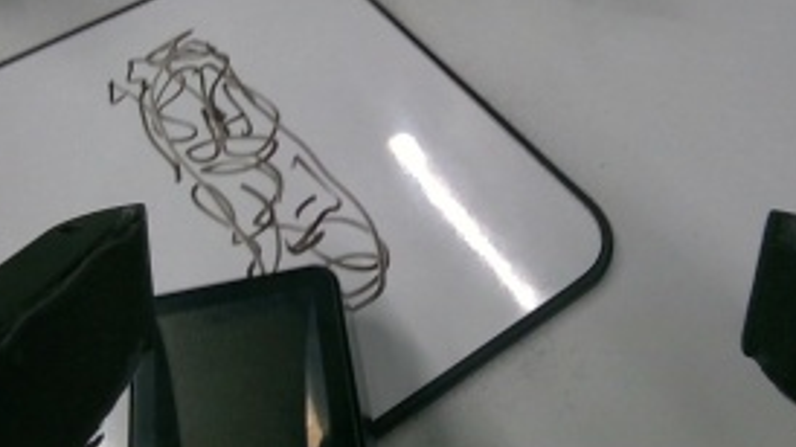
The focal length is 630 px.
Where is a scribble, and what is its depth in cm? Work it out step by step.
Pixel: (265, 190)
Edge pixels: (206, 217), (301, 140)
Apparent size = sqrt((301 - 206)^2 + (217 - 140)^2) = 122 px
True size: about 4.0 cm
Distance from the camera = focal length * true size / apparent size = 630 * 4.0 / 122 = 20.7 cm
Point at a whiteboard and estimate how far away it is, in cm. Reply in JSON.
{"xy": [248, 108], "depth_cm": 22.6}
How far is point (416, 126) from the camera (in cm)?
21.5
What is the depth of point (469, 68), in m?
0.23
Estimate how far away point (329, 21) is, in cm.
25.1
